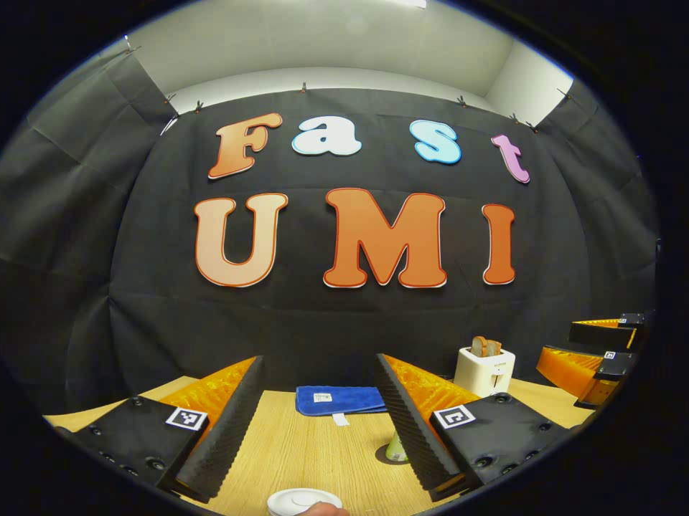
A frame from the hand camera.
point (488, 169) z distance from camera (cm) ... 67.8
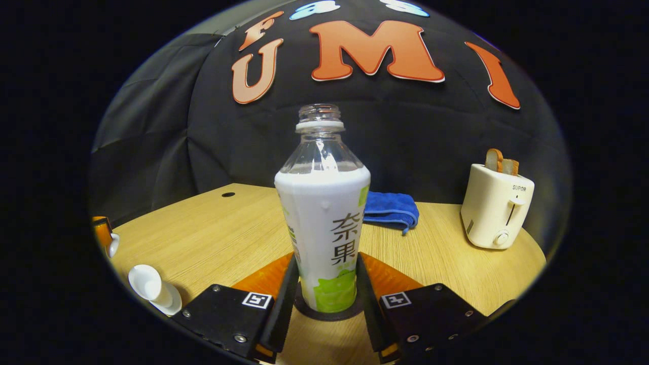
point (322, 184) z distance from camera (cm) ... 7.0
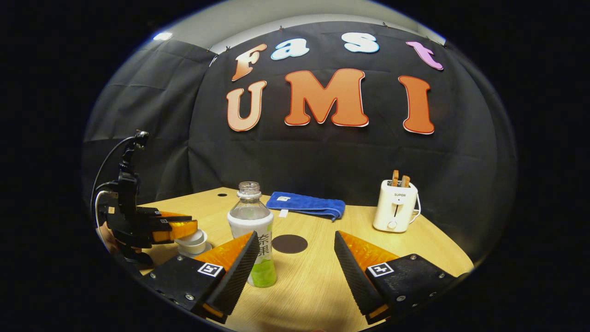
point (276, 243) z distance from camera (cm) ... 33.7
